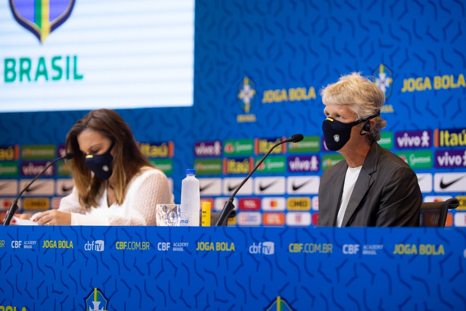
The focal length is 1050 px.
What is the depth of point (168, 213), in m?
4.336
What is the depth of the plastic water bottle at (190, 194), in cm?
443.4
